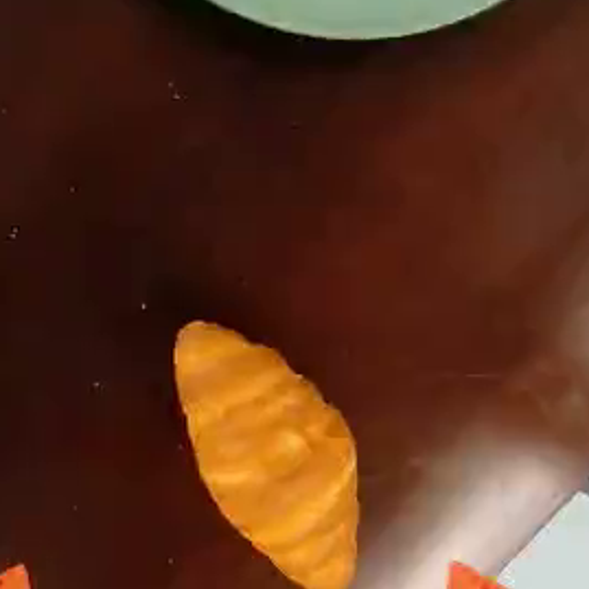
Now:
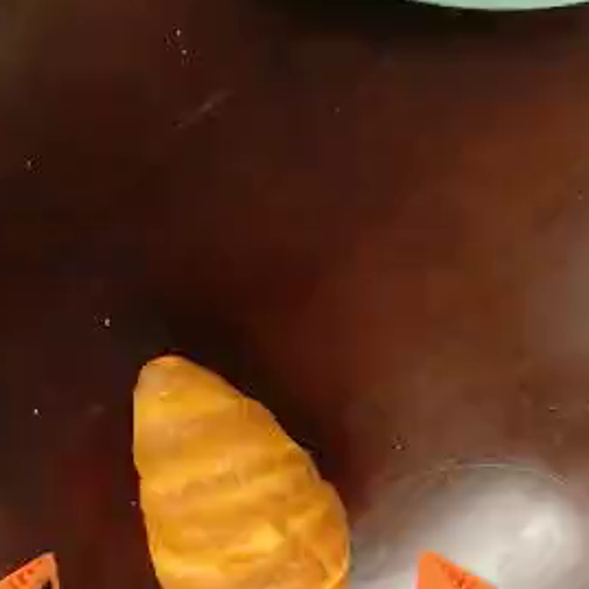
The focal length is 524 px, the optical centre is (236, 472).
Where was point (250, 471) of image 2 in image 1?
[272, 393]
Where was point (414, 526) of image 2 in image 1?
[404, 435]
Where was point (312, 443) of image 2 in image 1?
[313, 378]
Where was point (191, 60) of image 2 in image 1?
[184, 103]
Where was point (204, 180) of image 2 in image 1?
[204, 188]
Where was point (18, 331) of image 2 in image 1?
[77, 323]
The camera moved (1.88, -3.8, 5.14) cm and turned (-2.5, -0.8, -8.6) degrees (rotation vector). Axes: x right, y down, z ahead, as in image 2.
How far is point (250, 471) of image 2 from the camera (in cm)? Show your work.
Match in image 1: (272, 393)
Lens distortion: small
Without the rotation = (272, 393) rotated by (2.5, 0.8, 8.6) degrees = (293, 376)
Parallax in y = 376 - 471 = -95 px
Pixels from centre = 376 - 472 = -96 px
Depth = (focal length * move down - pixels from centre * move ahead) / parallax = (524 * (-3.8) - (-96) * 5.14) / (-95) = (-1991.2 - (-493.44)) / (-95) = -1497.76 / (-95) = 15.8 cm
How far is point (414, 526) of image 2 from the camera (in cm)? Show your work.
Match in image 1: (404, 435)
Lens distortion: small
Without the rotation = (404, 435) rotated by (2.5, 0.8, 8.6) degrees = (418, 438)
Parallax in y = 438 - 526 = -88 px
Pixels from centre = 438 - 472 = -34 px
Depth = (focal length * move down - pixels from centre * move ahead) / parallax = (524 * (-3.8) - (-34) * 5.14) / (-88) = (-1991.2 - (-174.76)) / (-88) = -1816.44 / (-88) = 20.6 cm
